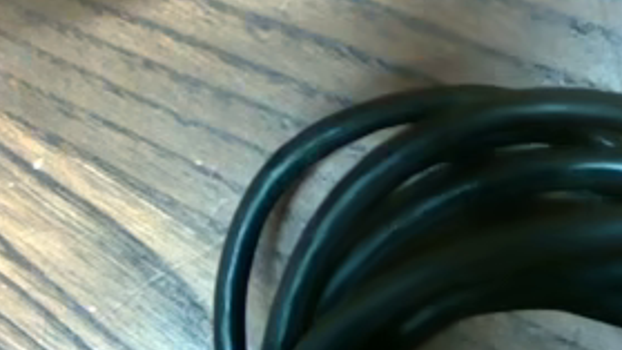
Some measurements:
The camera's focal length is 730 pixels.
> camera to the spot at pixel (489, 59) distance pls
10.8 centimetres
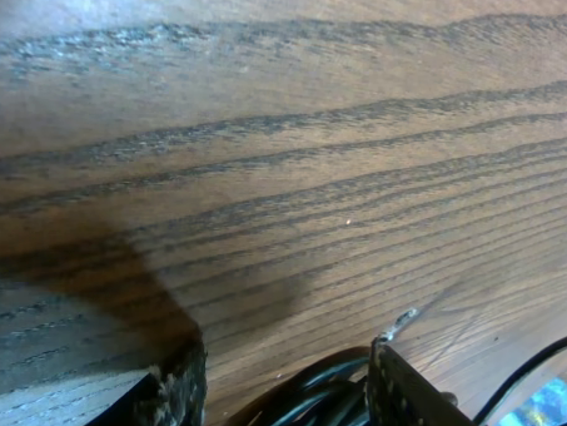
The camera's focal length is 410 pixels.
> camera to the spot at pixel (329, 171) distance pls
8.7 centimetres
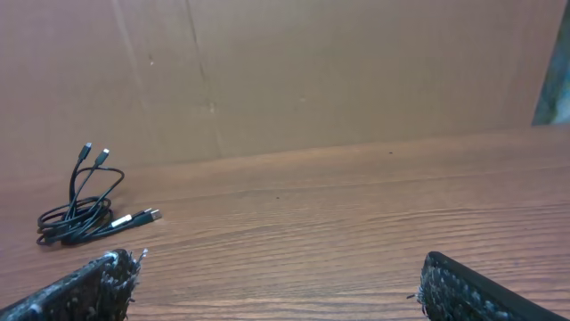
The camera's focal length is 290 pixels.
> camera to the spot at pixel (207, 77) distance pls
57.7 centimetres
